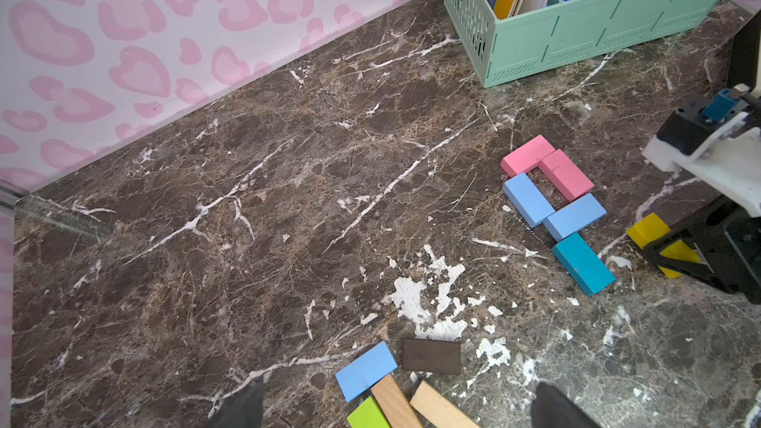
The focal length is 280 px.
How far must the arm move sideways so the gripper is aligned with the yellow block at x=650, y=228? Give it in inches.
right: 10.8 inches

Give me the in-plane correction for aiming the gripper at the red block at x=557, y=167. Give it in inches.
right: 7.8 inches, then up: 0.1 inches

The light blue block at x=526, y=196: still ahead of the fingertips after they advance 15 inches in the direction they face? (Y/N)
N

